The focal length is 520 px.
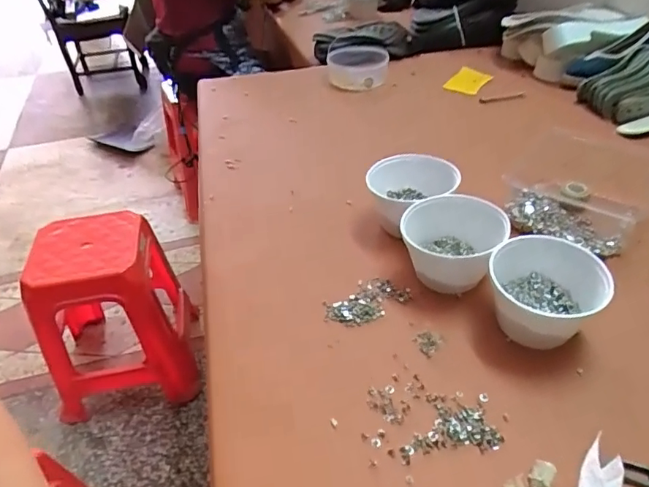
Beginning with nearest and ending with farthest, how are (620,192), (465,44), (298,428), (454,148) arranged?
(298,428) → (620,192) → (454,148) → (465,44)

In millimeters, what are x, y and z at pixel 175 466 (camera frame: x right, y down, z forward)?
(-392, 588, 1367)

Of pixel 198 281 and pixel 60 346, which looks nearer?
pixel 60 346

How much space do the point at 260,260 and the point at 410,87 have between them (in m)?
0.57

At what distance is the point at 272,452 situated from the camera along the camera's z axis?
522 millimetres

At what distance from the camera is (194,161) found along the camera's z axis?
1.89 metres

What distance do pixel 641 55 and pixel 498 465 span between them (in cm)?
89.8

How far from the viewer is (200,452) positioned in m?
1.40

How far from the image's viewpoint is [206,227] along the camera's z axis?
85.1cm

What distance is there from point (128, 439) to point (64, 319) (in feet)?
1.43

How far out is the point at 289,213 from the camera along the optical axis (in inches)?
32.50

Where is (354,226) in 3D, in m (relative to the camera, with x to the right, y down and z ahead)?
(0.046, -0.027, 0.803)

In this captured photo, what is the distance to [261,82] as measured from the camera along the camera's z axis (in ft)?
3.78

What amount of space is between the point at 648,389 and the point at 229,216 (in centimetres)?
63.7

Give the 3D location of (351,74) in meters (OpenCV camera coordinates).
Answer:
(0.058, -0.365, 1.124)

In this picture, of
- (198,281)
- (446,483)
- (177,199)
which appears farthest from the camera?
(177,199)

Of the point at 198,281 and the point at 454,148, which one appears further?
the point at 198,281

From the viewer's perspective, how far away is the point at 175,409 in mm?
1482

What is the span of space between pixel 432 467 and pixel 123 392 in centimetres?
125.6

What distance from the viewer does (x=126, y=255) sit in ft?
4.27

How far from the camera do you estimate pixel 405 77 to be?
1.16 metres

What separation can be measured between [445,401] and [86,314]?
1383 millimetres

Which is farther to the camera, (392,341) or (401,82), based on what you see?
(401,82)
